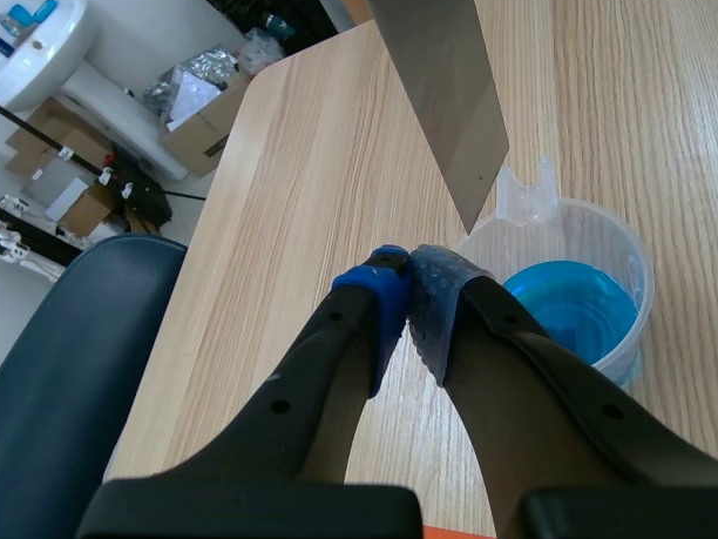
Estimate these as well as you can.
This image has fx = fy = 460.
Please give distance of the spot at pixel (194, 172) from the spot at pixel (66, 28). I need it in meters.

0.70 m

The spot at pixel (194, 172) and the spot at pixel (66, 28): which of them is farther from the lens?

the spot at pixel (194, 172)

I need to know: is the spot at pixel (14, 162) over 3.1 m from the camera?

no

